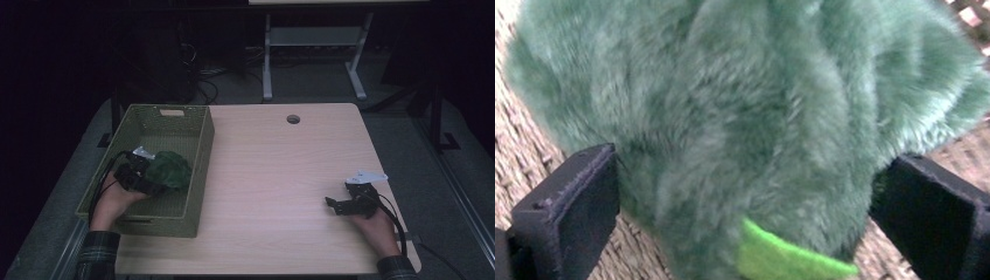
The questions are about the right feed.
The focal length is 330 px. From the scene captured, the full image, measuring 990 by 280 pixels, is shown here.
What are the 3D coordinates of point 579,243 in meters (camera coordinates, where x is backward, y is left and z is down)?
(-0.072, 0.037, 0.024)

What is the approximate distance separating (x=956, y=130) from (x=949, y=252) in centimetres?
4.2

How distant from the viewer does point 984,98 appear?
0.100 metres

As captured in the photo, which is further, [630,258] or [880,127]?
[630,258]

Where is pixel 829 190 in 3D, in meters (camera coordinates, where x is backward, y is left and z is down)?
(-0.086, -0.022, 0.013)

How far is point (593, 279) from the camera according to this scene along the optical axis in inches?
5.76

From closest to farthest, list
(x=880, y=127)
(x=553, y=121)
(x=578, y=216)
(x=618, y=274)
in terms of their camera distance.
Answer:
(x=578, y=216) < (x=880, y=127) < (x=553, y=121) < (x=618, y=274)

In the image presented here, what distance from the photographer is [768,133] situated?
8.6 cm

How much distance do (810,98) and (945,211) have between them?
0.039 m

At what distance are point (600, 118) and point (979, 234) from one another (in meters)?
0.103

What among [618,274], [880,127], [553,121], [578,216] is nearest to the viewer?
[578,216]

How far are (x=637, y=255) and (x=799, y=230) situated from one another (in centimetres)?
9.6

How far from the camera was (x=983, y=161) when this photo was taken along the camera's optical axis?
165mm

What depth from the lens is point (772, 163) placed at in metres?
0.085

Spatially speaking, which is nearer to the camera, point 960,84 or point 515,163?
point 960,84

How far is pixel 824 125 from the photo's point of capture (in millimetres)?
84

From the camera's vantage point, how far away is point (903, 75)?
3.68 inches

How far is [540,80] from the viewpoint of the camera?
115mm

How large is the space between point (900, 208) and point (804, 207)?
0.026 meters

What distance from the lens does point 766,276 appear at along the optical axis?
85mm

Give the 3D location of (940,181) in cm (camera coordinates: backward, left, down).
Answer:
(-7.7, -4.4, 0.9)

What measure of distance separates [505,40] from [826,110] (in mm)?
172

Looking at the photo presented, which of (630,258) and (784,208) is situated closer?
(784,208)
